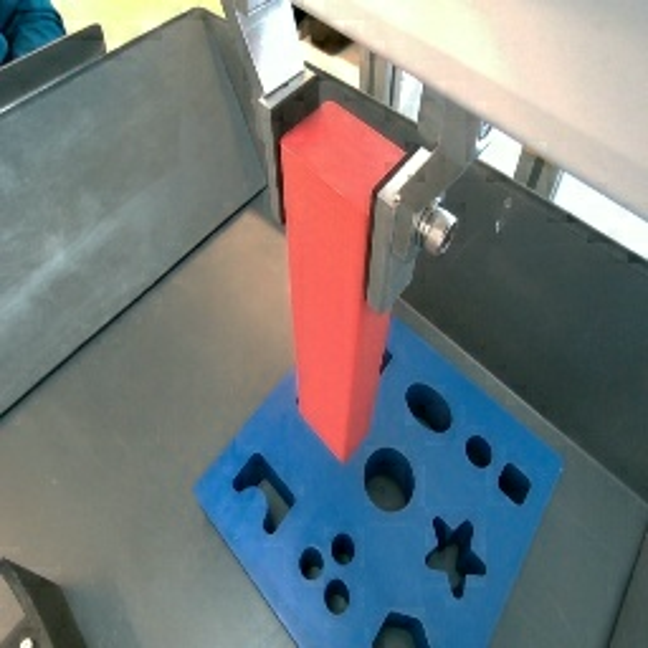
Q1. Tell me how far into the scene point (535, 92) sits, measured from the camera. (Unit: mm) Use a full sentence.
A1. The camera is separated from point (535, 92) by 65 millimetres.

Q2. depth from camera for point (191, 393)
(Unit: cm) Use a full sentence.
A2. Point (191, 393) has a depth from the camera of 43.8 centimetres.

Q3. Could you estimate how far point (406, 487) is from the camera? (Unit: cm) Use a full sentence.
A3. In camera coordinates, point (406, 487) has a depth of 36.3 centimetres.

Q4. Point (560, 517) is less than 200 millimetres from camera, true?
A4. No

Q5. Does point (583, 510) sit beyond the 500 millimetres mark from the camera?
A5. No

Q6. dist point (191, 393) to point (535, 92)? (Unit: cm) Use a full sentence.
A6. The vector from point (191, 393) to point (535, 92) has a length of 42.1 centimetres.

